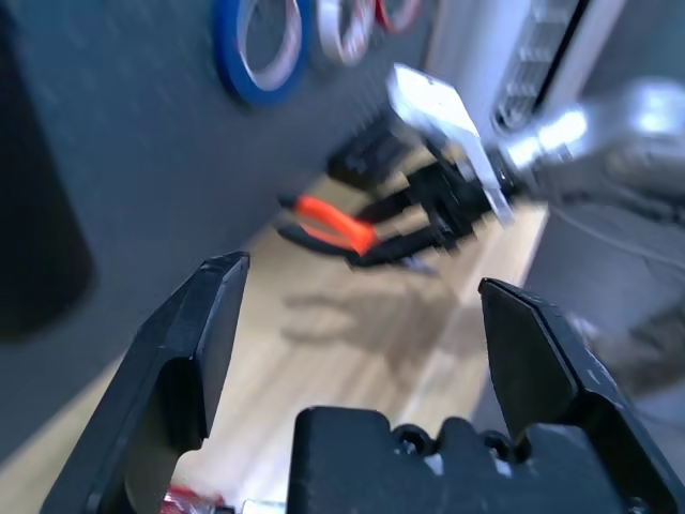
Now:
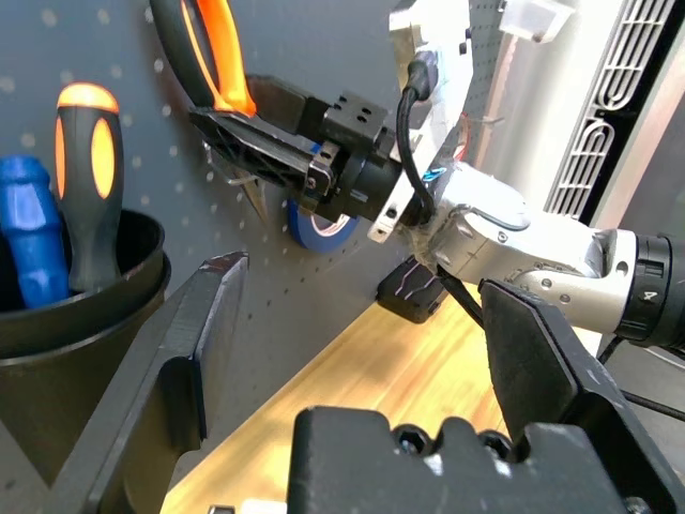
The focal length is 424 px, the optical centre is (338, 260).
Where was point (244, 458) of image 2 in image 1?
hidden
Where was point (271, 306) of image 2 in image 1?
[205, 166]
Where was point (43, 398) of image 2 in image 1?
out of view
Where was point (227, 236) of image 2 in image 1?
[137, 69]
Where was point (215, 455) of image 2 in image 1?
hidden
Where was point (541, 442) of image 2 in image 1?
on the gripper
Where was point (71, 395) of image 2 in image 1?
out of view
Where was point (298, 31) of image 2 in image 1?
out of view
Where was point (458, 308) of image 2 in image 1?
hidden
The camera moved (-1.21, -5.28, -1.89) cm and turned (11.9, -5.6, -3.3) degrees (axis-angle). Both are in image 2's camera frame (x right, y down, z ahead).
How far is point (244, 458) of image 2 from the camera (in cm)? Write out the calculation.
Match in image 1: hidden, so can't triangulate
Depth by eye ≈ 43.3 cm
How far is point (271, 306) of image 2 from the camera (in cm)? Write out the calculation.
Match in image 1: (205, 166)
Lens distortion: small
With the camera's turn undone = (205, 166) rotated by (-11.9, 5.6, 3.3) degrees = (255, 251)
Disparity in y = 251 - 306 = -55 px
Pixels from centre = 251 - 260 = -9 px
Depth = (focal length * move down - pixels from centre * move ahead) / disparity = (424 * (-5.28) - (-9) * (-1.89)) / (-55) = (-2238.72 - 17.01) / (-55) = -2255.73 / (-55) = 41.0 cm
